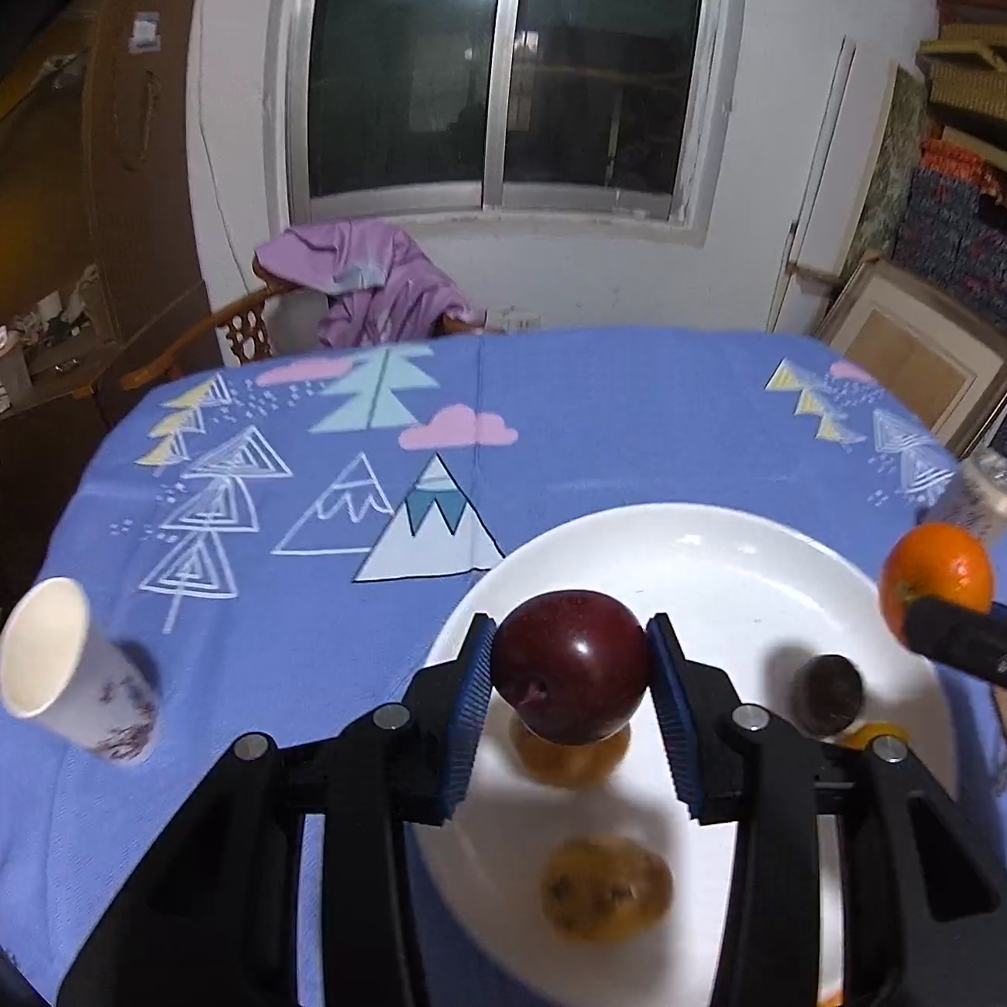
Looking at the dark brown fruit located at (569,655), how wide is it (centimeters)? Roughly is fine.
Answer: about 4 cm
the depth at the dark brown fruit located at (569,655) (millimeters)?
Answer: about 103 mm
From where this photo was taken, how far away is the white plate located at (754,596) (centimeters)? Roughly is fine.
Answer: about 25 cm
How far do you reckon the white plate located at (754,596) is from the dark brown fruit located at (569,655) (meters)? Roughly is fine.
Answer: about 0.18 m
